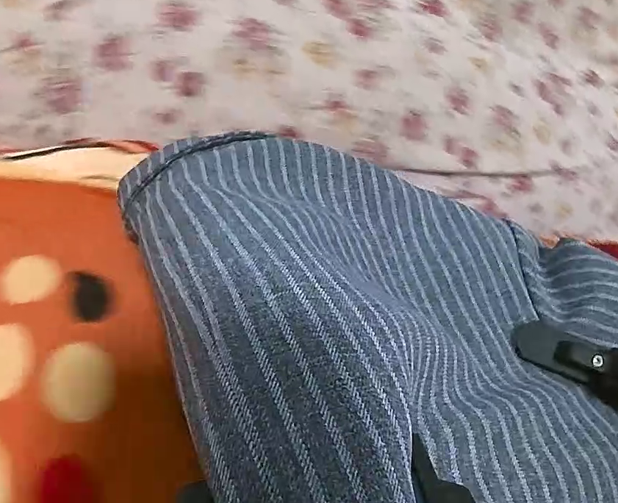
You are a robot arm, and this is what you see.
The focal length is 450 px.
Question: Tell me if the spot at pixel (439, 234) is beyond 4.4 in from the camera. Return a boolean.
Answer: true

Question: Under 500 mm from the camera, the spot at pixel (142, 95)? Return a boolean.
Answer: true

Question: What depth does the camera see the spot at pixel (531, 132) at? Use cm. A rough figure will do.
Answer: 44 cm

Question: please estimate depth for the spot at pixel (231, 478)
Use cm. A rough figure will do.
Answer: 9 cm

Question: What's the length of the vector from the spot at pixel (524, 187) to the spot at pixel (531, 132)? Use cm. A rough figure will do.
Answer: 6 cm

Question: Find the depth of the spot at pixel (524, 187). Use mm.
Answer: 450 mm

